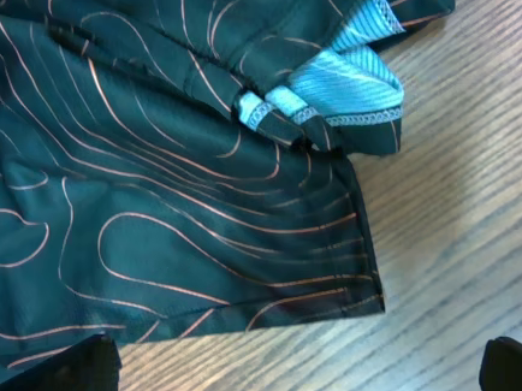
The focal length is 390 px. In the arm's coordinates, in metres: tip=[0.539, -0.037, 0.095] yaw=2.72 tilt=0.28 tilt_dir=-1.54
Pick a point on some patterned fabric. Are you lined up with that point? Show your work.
Patterned fabric: at (138, 220)
Where the gripper would land: (325, 250)
Offset right in the image: about -0.096 m
Offset up in the image: about 0.012 m
Image right, in the arm's axes = (cos(yaw), sin(yaw)) = (cos(2.72), sin(2.72)) = (-0.912, 0.409)
Image up, in the arm's axes = (-sin(yaw), cos(yaw)) = (-0.409, -0.912)
Move = offset right * image right + offset up * image up = -0.096 * (-0.912, 0.409) + 0.012 * (-0.409, -0.912) = (0.083, -0.050) m
Goal = tip + move = (0.539, -0.037) + (0.083, -0.050) = (0.622, -0.087) m
Distance to move = sqrt(0.083^2 + (-0.050)^2) = 0.097 m
Lined up (within 0.02 m)? 0.097 >= 0.02, so no
